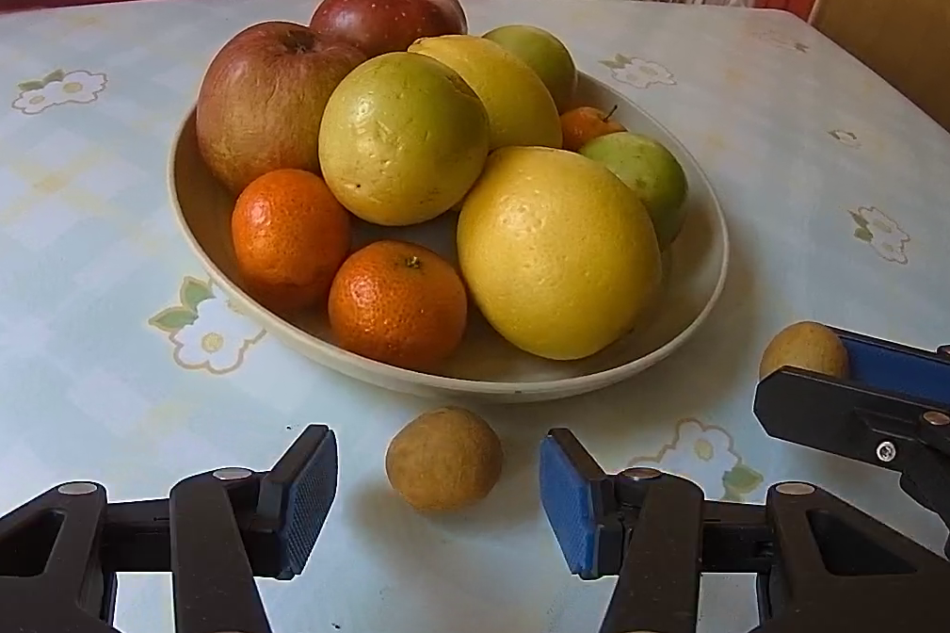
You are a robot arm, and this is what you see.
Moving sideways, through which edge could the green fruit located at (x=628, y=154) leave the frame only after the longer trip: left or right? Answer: left
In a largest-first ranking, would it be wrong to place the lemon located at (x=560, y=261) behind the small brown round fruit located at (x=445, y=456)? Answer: yes
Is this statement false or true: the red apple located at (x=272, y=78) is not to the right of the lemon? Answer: true
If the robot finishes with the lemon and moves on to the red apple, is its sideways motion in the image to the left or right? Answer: left
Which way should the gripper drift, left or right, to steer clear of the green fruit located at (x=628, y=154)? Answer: left
